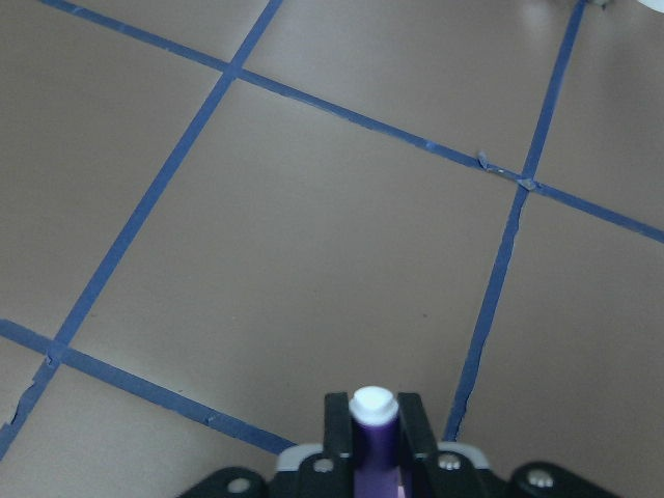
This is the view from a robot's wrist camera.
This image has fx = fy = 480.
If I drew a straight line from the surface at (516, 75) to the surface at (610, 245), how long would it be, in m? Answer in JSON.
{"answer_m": 0.162}
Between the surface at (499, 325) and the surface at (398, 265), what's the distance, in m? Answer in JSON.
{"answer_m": 0.079}
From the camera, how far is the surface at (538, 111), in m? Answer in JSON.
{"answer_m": 0.396}
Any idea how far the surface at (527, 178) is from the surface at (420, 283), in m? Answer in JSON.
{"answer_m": 0.125}
